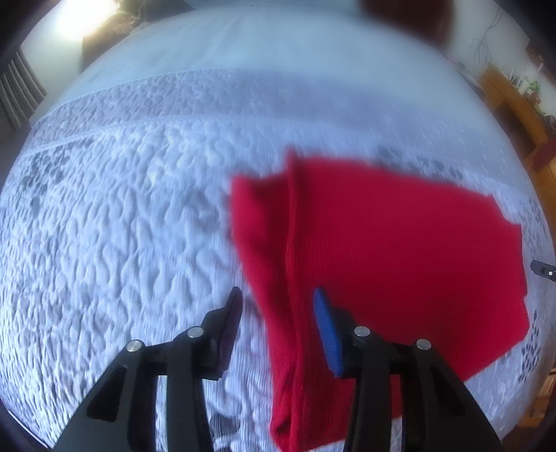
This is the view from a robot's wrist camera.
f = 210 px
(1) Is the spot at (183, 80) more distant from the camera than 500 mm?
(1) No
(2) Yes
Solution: (1)
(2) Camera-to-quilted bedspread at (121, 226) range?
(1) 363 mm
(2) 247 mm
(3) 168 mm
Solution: (3)
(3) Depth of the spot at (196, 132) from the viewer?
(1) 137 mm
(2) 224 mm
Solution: (2)
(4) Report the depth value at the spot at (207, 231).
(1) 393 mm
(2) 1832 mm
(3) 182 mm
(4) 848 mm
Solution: (3)
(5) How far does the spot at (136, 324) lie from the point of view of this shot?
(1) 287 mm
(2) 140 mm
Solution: (2)
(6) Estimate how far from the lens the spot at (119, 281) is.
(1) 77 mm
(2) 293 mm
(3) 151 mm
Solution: (3)
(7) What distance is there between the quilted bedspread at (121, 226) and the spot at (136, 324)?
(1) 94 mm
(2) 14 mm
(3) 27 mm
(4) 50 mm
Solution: (1)
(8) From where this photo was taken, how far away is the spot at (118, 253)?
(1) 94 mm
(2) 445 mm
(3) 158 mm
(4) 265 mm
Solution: (3)
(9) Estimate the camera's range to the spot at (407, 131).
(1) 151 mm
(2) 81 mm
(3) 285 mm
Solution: (3)
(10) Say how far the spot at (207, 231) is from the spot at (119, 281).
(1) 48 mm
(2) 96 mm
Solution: (2)
